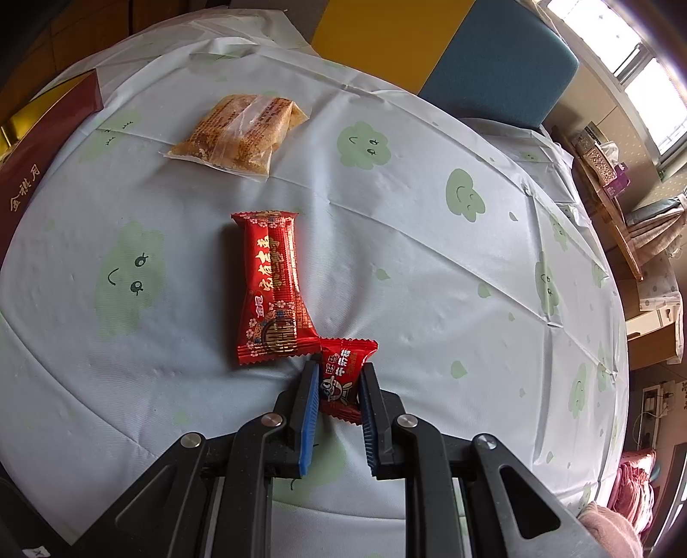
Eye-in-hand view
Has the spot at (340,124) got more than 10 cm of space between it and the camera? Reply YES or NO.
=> YES
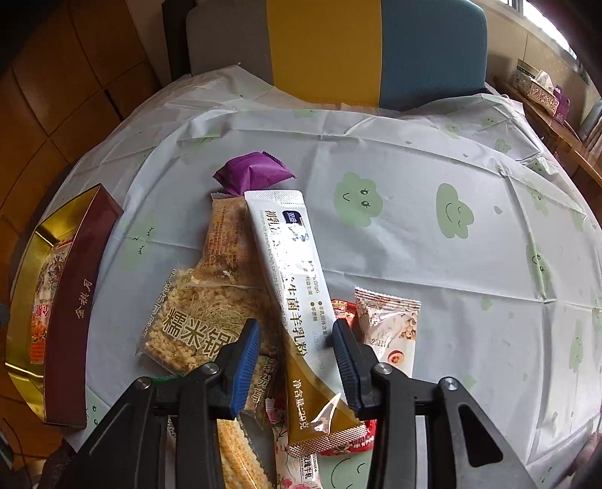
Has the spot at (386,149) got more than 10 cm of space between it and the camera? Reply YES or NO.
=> YES
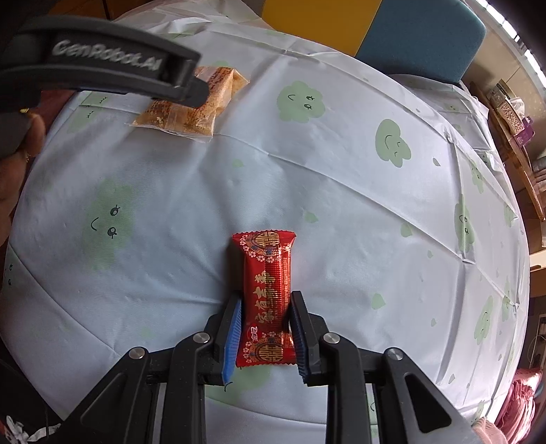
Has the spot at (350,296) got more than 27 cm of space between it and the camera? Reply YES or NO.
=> NO
